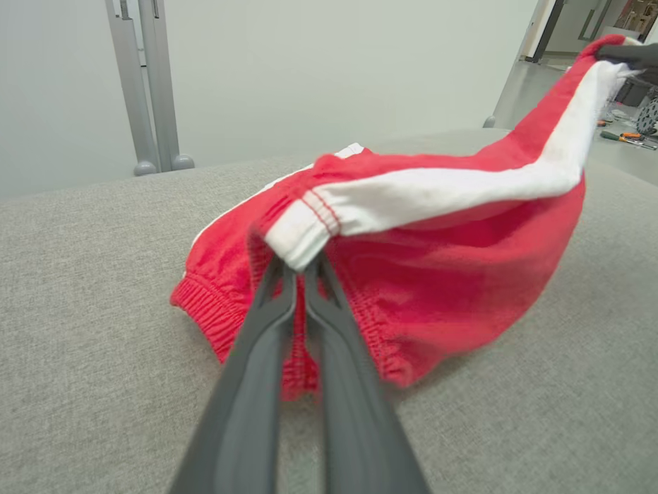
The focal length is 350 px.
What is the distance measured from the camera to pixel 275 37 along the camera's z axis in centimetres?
59.5

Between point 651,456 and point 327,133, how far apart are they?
0.73m

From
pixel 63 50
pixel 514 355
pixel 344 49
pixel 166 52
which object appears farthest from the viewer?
pixel 344 49

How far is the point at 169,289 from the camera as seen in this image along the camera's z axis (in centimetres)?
19.8

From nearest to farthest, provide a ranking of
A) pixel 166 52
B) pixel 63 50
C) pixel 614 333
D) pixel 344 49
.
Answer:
1. pixel 614 333
2. pixel 63 50
3. pixel 166 52
4. pixel 344 49

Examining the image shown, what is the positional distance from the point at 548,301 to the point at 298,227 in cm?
22.8

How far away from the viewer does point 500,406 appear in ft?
0.60

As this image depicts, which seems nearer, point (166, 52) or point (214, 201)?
point (214, 201)

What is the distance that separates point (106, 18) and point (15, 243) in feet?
1.34

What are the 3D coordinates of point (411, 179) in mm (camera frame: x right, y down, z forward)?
(23, -19, 100)

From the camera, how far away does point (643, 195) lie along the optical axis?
45.1 cm

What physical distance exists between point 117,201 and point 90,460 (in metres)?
0.21

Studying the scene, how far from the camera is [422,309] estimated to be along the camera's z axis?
14.7 centimetres

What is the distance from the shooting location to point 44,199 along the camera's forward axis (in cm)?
26.5

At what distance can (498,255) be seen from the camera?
0.477 ft

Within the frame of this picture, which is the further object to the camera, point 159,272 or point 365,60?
point 365,60

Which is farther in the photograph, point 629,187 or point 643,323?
point 629,187

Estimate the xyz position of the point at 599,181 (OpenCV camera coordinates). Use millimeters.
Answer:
(337, -82, 458)

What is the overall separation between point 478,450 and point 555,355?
0.285 feet

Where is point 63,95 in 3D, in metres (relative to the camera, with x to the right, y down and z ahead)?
(-0.393, -0.227, 0.458)

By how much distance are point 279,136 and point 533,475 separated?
2.226ft

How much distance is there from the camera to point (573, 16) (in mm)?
4355

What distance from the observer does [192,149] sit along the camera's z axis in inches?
24.74
